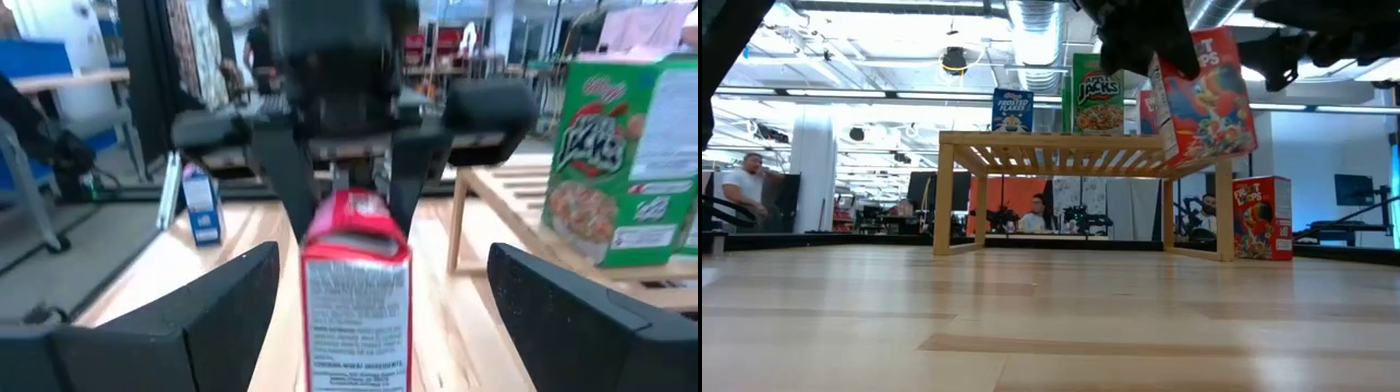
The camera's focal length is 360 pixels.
tool tip to the box at column 354, row 294, distance please
I need it in m. 0.016 m
